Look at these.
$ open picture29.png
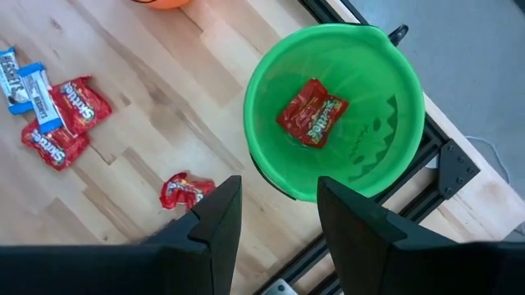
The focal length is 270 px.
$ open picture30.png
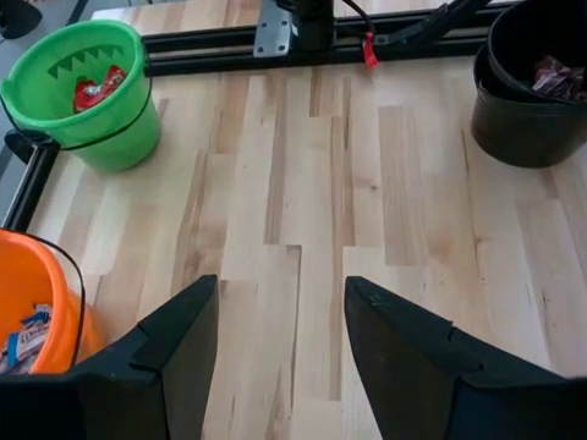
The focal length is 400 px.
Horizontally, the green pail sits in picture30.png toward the left.
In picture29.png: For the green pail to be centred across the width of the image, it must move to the left.
